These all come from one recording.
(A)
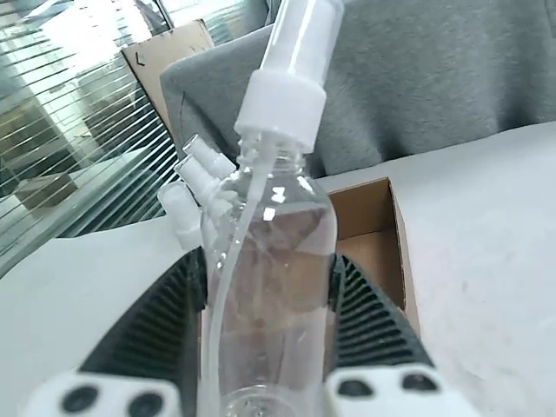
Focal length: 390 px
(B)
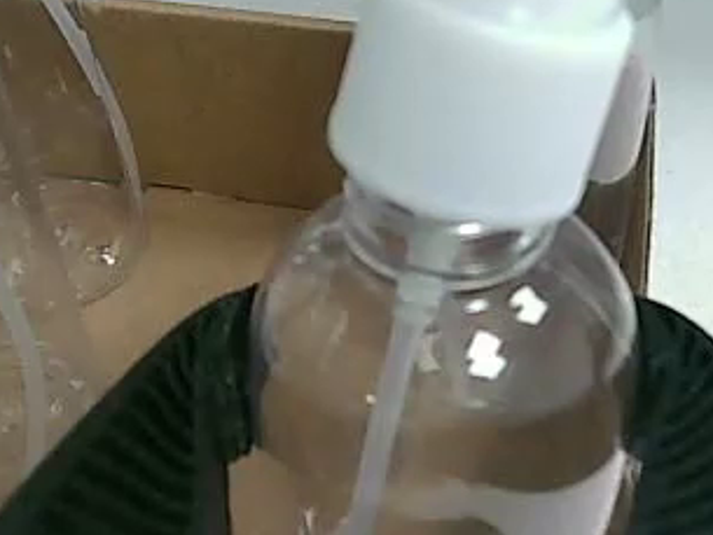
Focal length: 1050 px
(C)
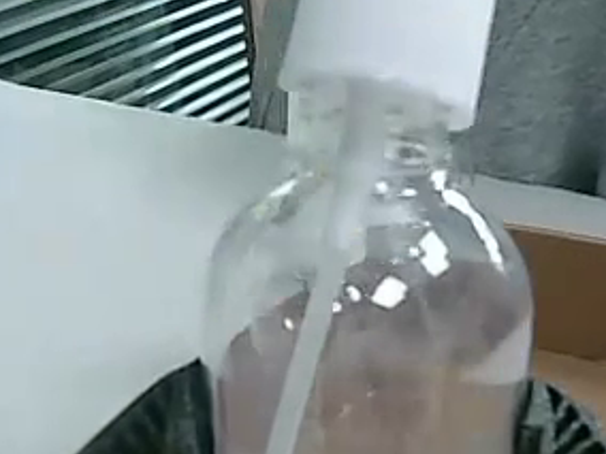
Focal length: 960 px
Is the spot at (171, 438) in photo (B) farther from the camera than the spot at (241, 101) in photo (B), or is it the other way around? the spot at (241, 101) in photo (B)
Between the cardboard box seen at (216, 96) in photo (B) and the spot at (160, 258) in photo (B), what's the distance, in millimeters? ~40 millimetres
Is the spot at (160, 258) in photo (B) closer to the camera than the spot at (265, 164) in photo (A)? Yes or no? no
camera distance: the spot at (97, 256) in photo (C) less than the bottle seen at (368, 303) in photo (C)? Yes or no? no
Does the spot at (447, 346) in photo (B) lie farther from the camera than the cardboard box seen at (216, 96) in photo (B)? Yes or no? no
